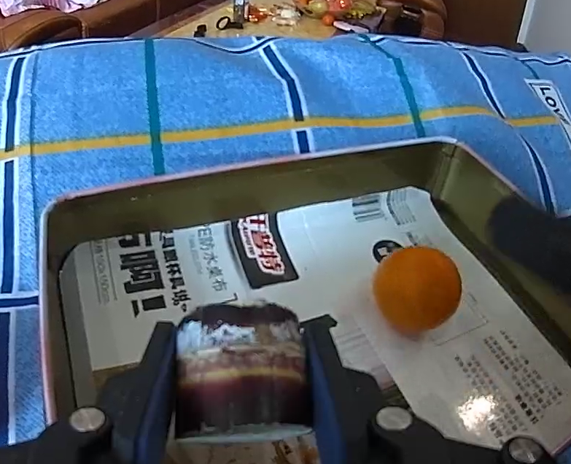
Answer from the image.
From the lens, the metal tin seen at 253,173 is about 18.4 centimetres away.
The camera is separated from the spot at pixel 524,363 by 17.0 centimetres.
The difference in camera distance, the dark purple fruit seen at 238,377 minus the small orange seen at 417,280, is -7.2 centimetres.
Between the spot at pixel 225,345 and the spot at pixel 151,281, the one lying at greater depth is the spot at pixel 151,281.
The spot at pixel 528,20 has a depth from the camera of 336.7 centimetres.
